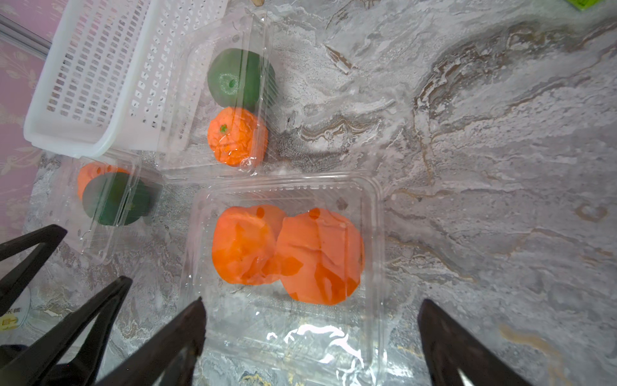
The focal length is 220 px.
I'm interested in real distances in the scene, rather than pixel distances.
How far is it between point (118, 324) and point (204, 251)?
188 mm

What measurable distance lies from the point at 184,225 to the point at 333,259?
242 millimetres

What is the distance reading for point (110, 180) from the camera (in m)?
0.264

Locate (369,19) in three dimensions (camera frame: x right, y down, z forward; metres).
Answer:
(0.069, -0.178, 0.244)

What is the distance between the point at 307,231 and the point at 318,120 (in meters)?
0.132

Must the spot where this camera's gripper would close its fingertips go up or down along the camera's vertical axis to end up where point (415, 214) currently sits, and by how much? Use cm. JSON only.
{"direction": "up", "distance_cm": 3.0}

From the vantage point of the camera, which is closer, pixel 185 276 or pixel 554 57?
pixel 554 57

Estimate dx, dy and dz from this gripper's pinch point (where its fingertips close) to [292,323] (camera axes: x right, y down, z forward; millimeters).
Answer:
(-16, 73, 120)

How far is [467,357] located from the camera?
0.069 metres

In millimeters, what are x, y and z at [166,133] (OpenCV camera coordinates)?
(-217, -79, 332)

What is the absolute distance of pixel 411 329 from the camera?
17.6cm

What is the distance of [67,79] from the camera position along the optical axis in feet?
1.222

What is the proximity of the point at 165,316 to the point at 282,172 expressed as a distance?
0.238 m

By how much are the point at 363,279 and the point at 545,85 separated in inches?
8.14

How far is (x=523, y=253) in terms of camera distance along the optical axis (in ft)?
0.515

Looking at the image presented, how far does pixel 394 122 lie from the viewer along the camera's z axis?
212mm

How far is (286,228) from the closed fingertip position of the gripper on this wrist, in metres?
0.082

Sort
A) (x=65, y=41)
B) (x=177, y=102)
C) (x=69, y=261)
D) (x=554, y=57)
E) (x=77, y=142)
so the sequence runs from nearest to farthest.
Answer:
(x=554, y=57)
(x=77, y=142)
(x=177, y=102)
(x=65, y=41)
(x=69, y=261)

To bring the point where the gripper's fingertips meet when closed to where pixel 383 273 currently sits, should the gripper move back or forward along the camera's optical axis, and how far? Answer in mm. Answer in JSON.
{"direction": "forward", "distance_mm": 96}

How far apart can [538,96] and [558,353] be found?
17.3cm

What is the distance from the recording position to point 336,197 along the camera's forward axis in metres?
0.221

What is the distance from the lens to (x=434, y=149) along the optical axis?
0.634ft

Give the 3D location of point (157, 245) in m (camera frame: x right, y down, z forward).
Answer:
(-0.220, 0.077, 0.316)

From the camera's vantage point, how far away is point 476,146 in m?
0.181

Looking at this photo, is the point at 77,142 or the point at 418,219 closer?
the point at 418,219

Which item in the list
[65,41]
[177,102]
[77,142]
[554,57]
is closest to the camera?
[554,57]
